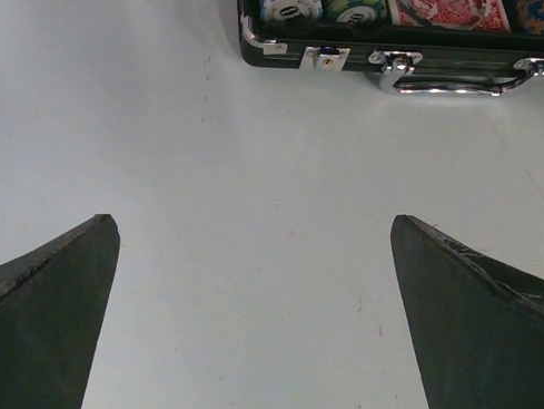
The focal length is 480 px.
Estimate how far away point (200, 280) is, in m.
0.270
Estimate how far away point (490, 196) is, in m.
0.319
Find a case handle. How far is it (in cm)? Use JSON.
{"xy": [397, 80], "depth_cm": 32.4}
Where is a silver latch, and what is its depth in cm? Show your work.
Pixel: (325, 58)
Opposite edges: (302, 58), (346, 60)
Size in the image = √((346 - 302)² + (60 - 58)²) = 44 px
Real size ≈ 2.8 cm
Depth = focal length · real size / size in the image = 480 · 2.8 / 44 = 30.5 cm
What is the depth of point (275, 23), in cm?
29.7
